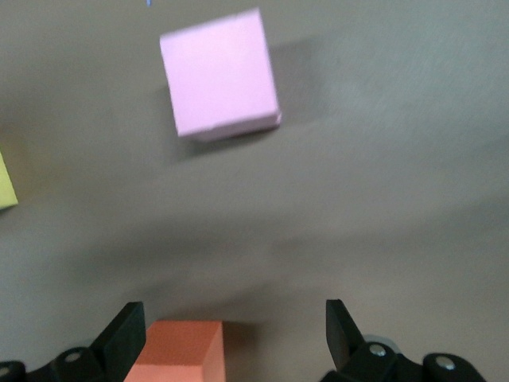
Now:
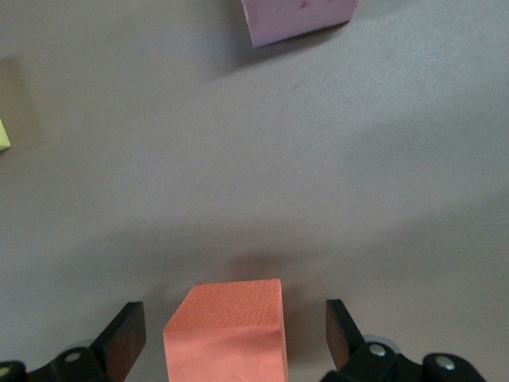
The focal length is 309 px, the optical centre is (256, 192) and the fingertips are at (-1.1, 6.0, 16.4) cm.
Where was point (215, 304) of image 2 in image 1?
[166, 341]
